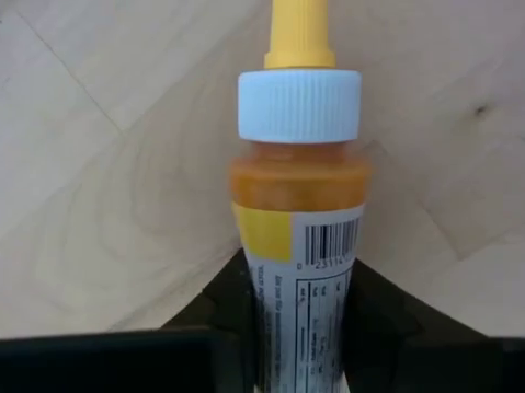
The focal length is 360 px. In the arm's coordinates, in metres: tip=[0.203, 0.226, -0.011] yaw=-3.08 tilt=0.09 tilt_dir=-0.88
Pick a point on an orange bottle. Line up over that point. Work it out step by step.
Orange bottle: at (298, 218)
Where the gripper would land: (293, 261)
Gap right in the picture ≈ 0.000 m
Gap up in the picture ≈ 0.027 m
Picture right, in the arm's axes = (cos(yaw), sin(yaw)) = (cos(-3.08), sin(-3.08)) = (-0.998, -0.062)
Picture up, in the arm's axes = (-sin(yaw), cos(yaw)) = (0.062, -0.998)
Move = gap right × picture right + gap up × picture up = 0.000 × (-0.998, -0.062) + 0.027 × (0.062, -0.998) = (0.002, -0.027) m
Target = tip + move = (0.203, 0.226) + (0.002, -0.027) = (0.205, 0.199) m
Length of the move = √(0.002² + (-0.027)²) = 0.027 m
Lined up to begin with (within 0.02 m)? 0.027 ≥ 0.02, so no
